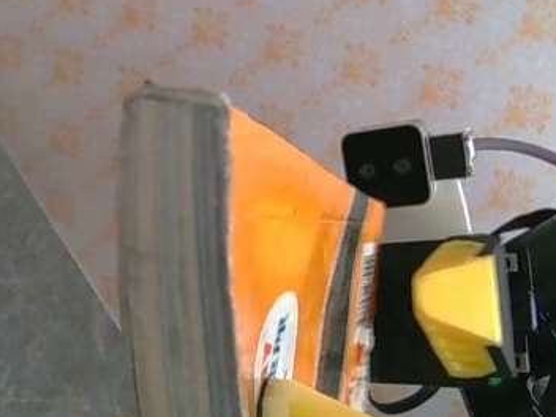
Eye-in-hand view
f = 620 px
nearest pick (the spot at (360, 165), the spot at (68, 291)):
The spot at (360, 165)
nearest pick (the spot at (550, 365), the spot at (43, 239)):
The spot at (550, 365)
nearest pick (the spot at (439, 0), the spot at (19, 100)):
The spot at (439, 0)
range to the spot at (256, 16):
73 cm
est. distance the spot at (439, 0) to the spot at (256, 16):
21 cm
the spot at (68, 291) / the spot at (43, 239) distance:
7 cm
Distance (the spot at (360, 165), the spot at (550, 365)):
17 cm
